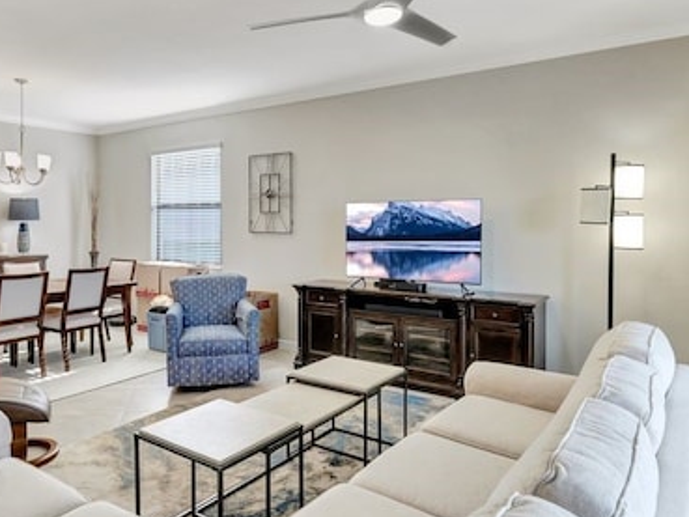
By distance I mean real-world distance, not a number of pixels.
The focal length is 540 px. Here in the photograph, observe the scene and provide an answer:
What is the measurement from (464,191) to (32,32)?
11.4 feet

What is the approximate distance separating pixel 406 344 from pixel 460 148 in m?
1.68

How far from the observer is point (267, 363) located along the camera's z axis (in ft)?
16.5

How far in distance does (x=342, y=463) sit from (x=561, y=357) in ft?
7.16

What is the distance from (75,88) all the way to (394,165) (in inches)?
121

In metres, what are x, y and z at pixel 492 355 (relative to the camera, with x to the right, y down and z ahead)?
(1.03, 0.69, 4.14)

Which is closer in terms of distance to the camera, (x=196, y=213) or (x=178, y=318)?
(x=178, y=318)

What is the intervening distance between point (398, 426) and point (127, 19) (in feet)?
10.2

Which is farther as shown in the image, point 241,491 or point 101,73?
point 101,73

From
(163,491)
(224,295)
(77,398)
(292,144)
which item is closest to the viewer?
(163,491)

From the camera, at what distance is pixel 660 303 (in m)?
4.09

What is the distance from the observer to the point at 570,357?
439 cm

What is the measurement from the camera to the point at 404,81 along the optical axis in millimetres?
4830

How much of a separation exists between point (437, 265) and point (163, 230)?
3684 millimetres

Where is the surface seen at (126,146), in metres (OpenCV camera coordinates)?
(-2.89, -1.48, 6.78)

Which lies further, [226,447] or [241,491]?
[241,491]

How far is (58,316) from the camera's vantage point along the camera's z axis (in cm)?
483

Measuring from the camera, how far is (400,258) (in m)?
4.69

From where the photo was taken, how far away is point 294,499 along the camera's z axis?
8.51 feet

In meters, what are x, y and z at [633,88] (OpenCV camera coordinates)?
(1.97, -1.19, 4.05)

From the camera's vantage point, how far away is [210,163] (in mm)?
6122

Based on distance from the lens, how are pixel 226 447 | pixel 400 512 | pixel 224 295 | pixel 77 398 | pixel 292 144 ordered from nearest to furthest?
pixel 400 512, pixel 226 447, pixel 77 398, pixel 224 295, pixel 292 144

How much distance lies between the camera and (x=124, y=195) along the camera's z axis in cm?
686
